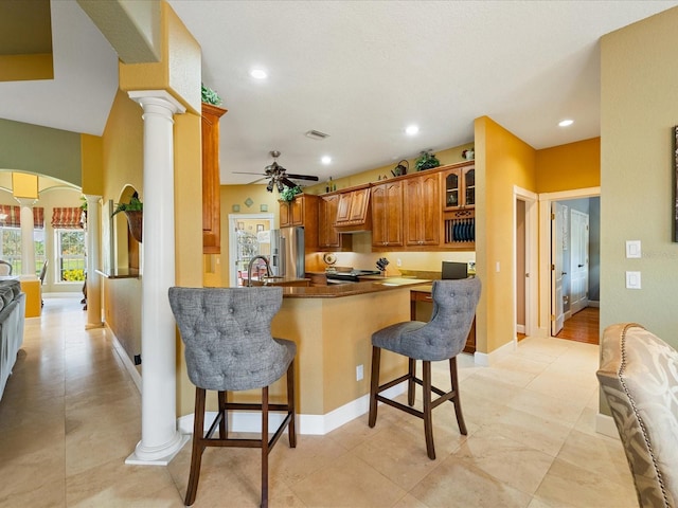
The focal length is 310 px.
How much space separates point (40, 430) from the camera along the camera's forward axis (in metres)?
2.20

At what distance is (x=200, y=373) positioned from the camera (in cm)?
158

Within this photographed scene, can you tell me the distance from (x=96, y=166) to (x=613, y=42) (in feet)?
20.5

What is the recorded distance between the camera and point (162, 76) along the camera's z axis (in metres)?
1.83

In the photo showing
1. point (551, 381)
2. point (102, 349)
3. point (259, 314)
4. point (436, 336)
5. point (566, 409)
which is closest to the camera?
point (259, 314)

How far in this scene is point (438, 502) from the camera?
1.58 m

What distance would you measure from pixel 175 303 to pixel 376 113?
2845 millimetres

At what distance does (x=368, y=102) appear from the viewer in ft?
10.1

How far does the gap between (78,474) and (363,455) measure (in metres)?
1.68

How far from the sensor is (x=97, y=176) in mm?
4758

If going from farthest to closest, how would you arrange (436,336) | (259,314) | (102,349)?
(102,349)
(436,336)
(259,314)

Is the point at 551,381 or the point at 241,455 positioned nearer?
the point at 241,455

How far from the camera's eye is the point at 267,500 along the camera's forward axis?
1535 mm

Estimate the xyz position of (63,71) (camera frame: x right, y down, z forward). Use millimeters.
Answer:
(-2609, -1728, 2885)

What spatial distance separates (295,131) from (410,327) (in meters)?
2.88

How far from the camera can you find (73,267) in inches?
343

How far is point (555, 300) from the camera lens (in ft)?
15.2

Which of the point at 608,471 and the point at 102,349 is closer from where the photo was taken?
the point at 608,471

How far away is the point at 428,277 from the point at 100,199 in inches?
214

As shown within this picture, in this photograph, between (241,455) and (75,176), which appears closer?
(241,455)

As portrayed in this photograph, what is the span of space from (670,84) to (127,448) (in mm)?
4224

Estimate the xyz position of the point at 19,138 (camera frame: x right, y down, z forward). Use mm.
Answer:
(-4314, -1567, 4121)

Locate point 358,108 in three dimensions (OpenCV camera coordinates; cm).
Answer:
(21, -154, 323)
